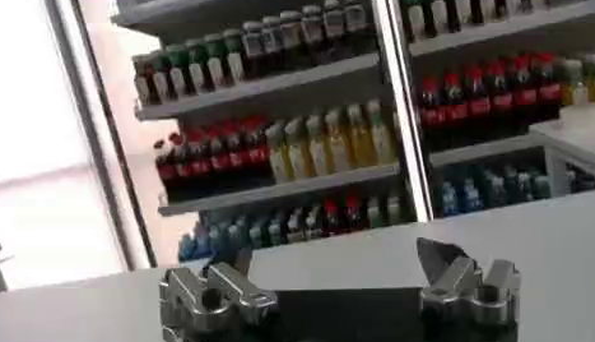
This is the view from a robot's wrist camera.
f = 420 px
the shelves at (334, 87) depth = 167.4 centimeters
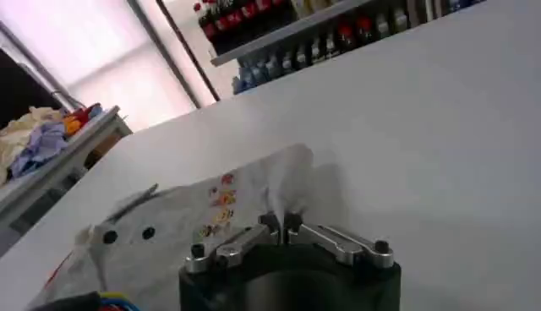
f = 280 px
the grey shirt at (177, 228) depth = 30.7 centimeters
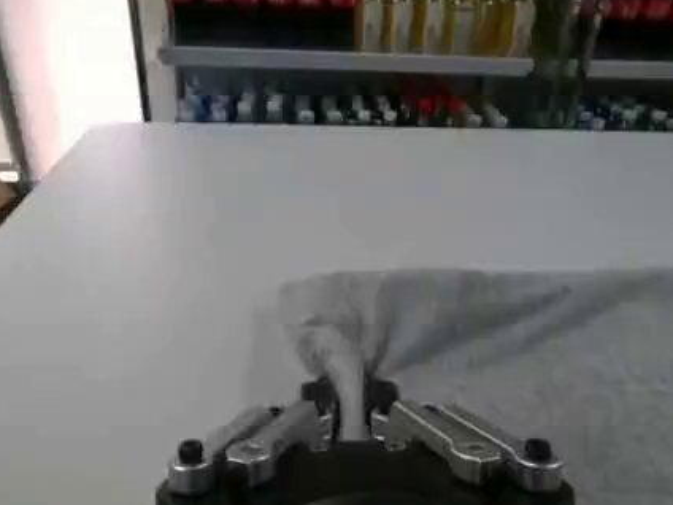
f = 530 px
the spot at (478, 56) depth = 127.7 centimeters
